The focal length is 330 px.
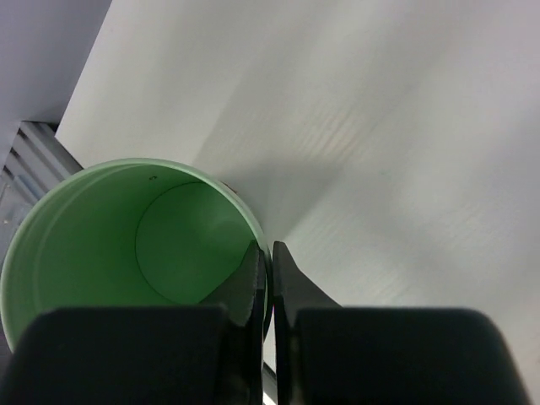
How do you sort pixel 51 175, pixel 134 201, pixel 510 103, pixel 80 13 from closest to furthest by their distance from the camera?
pixel 134 201 < pixel 510 103 < pixel 80 13 < pixel 51 175

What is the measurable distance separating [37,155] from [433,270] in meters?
0.43

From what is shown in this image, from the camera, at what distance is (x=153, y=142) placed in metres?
0.32

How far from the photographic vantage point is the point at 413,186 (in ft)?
0.77

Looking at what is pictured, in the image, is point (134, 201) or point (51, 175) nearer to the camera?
point (134, 201)

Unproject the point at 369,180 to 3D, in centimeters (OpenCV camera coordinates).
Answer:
(7.2, -1.9, 24.7)

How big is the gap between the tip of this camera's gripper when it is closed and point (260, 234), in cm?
2.2

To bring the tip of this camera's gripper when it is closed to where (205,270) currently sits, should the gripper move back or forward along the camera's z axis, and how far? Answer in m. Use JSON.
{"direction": "forward", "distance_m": 0.039}

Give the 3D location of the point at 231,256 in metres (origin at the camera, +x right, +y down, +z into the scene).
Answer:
(-0.024, 0.028, 0.187)

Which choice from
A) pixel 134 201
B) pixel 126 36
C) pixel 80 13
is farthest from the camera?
pixel 80 13

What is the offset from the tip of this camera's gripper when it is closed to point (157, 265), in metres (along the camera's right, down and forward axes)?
(-0.065, 0.014, 0.039)

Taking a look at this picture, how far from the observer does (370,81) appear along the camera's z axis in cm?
23.7

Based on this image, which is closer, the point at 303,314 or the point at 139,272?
the point at 303,314

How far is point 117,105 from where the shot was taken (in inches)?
13.13

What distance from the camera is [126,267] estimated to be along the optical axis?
0.590 feet

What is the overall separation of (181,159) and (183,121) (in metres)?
0.04

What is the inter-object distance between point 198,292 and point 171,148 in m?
0.17

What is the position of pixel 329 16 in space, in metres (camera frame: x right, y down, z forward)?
(0.041, -0.140, 0.242)

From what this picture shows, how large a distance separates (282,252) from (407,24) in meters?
0.19

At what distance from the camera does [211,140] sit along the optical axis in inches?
11.62

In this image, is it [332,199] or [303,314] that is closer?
[303,314]

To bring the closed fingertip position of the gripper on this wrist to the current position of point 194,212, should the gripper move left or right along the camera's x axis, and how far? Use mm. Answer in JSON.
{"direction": "left", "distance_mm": 43}

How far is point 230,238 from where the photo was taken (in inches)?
7.34

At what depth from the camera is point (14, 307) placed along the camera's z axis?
122 mm

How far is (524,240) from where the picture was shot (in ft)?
0.70

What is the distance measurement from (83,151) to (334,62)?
0.936 ft

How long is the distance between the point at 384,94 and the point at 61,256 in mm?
220
